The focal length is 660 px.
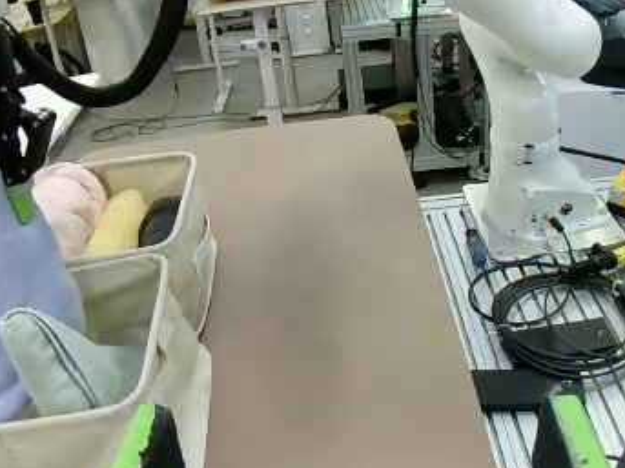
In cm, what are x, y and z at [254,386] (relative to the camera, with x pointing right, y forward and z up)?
(-6.1, 66.7, -15.8)

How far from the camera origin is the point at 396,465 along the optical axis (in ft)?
1.855

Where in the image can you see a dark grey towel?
(161, 221)

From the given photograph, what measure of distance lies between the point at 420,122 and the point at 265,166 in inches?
67.43

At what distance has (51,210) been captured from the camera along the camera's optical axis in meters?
0.760

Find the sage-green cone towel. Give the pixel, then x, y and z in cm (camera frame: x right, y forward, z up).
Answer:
(61, 357), at (-20.1, 49.5, -9.8)

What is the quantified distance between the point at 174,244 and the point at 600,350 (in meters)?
0.563

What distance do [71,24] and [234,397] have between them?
4347mm

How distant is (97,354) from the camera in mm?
552

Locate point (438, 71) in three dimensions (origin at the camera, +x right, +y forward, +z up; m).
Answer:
(0.582, 2.978, 0.758)

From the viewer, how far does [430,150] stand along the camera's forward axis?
278.1cm

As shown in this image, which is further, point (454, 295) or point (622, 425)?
point (454, 295)

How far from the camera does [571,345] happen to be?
0.834 m

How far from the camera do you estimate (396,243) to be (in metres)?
0.849

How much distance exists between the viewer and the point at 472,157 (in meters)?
2.789

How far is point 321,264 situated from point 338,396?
0.224m

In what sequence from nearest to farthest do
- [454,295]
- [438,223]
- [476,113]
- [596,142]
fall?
[454,295]
[438,223]
[596,142]
[476,113]

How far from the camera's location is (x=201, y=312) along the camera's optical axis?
2.493 feet

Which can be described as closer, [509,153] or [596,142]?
[509,153]
